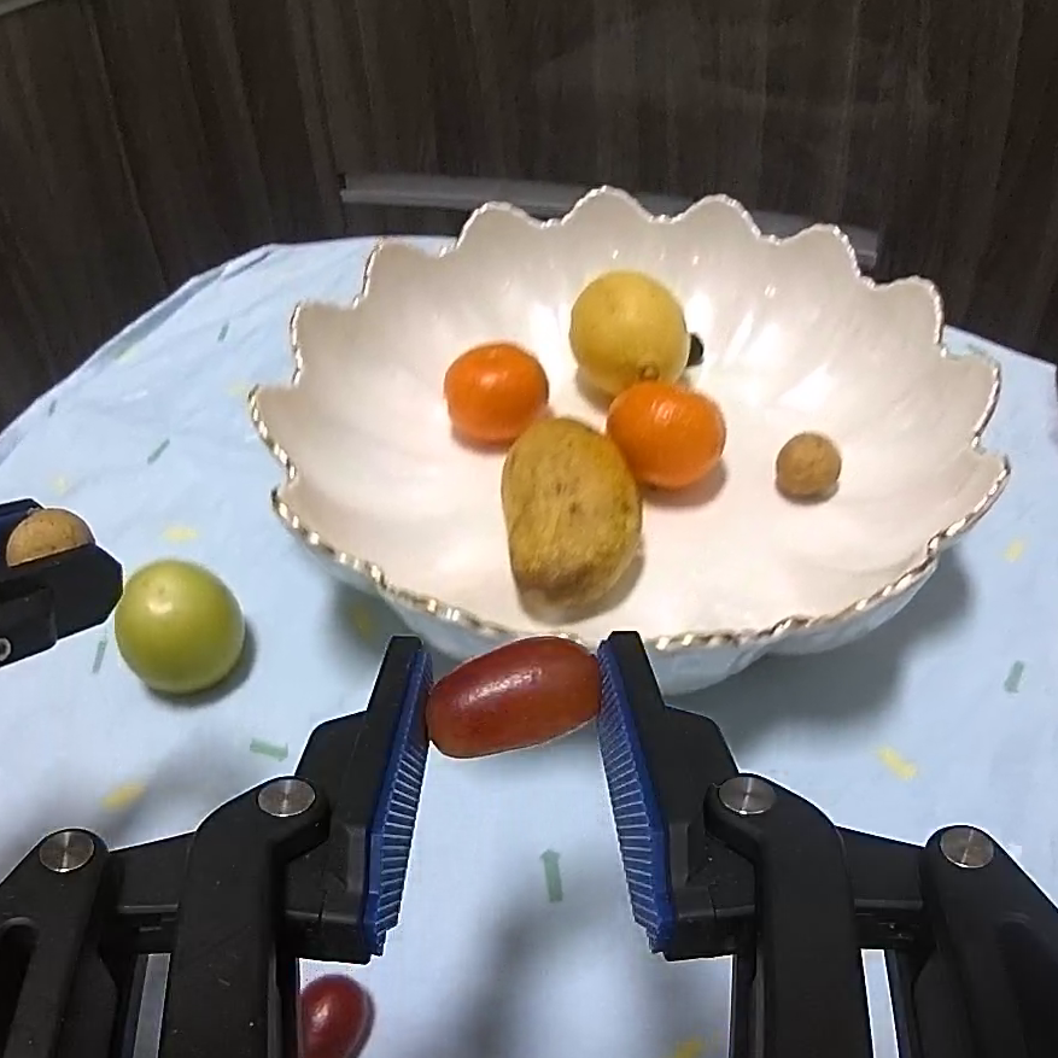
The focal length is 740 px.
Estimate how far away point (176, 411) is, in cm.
37.1
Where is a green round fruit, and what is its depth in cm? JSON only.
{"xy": [179, 626], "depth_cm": 22.6}
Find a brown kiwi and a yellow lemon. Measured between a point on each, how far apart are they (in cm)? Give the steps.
Brown kiwi: at (570, 530), depth ≈ 24.3 cm
Yellow lemon: at (627, 333), depth ≈ 30.7 cm
Gap across the image ≈ 8.2 cm
Depth gap = 30.7 - 24.3 = 6.4 cm
Straight-line distance = √(gap across the image² + depth gap²) = √(8.2² + 6.4²) = 10.4 cm
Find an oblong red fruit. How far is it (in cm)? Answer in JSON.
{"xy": [513, 699], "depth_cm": 11.0}
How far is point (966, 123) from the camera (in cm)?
49.5
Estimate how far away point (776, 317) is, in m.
0.34
